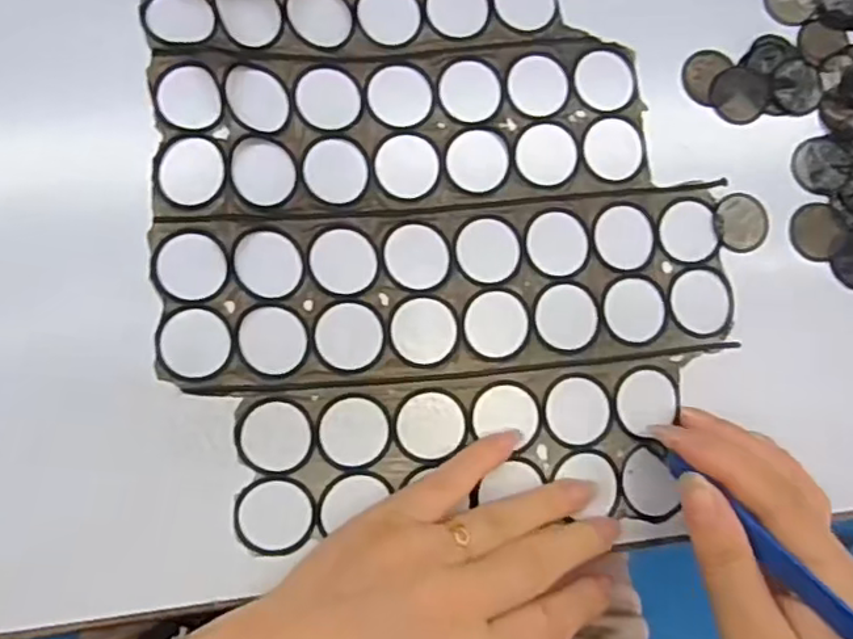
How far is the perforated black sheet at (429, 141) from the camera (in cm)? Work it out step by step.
Edge pixels: (155, 202), (714, 184)
Physical span ~ 25.7 cm
Span in the image = sqrt((714 - 155)**2 + (202 - 184)**2) = 559 px
Focal length ~ 740 px
Distance from the camera = focal length * physical span / span in the image = 740 * 25.7 / 559 = 34.0 cm
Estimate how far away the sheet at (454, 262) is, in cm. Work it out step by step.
Edge pixels: (159, 317), (727, 277)
Physical span ~ 25.7 cm
Span in the image = sqrt((727 - 159)**2 + (317 - 277)**2) = 569 px
Distance from the camera = focal length * physical span / span in the image = 740 * 25.7 / 569 = 33.4 cm
